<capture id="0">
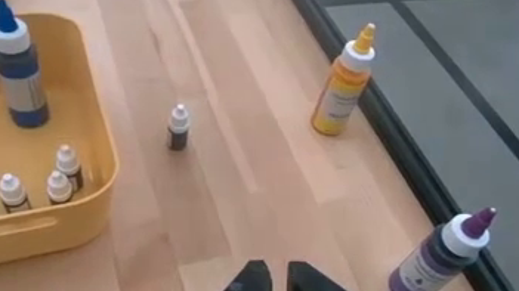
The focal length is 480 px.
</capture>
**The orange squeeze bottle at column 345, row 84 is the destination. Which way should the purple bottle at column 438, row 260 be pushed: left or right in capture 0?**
Left.

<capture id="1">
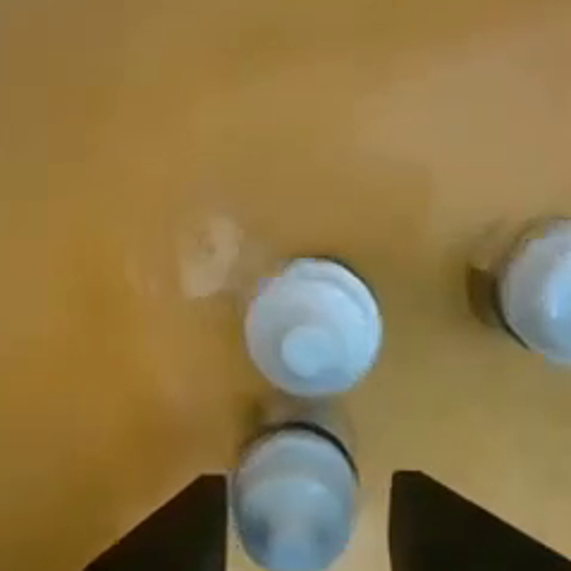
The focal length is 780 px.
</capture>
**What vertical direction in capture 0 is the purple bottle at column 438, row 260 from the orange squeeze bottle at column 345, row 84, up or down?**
Down.

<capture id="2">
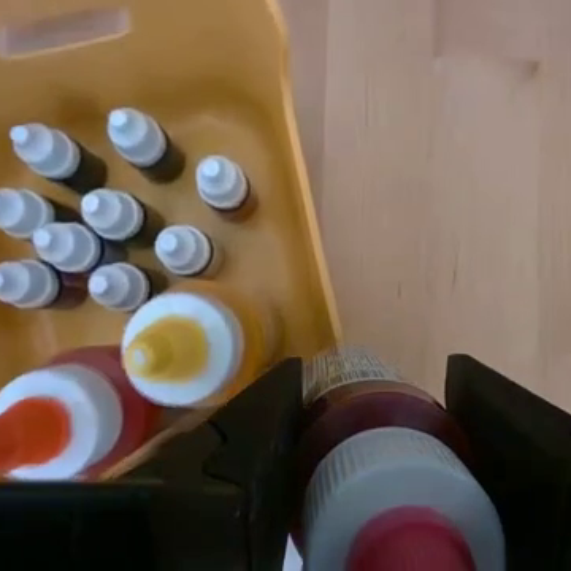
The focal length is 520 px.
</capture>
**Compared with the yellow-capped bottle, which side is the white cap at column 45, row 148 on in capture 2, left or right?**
Left.

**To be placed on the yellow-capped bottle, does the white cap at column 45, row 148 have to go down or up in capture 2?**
Down.

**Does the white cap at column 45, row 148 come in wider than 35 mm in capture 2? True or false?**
False.

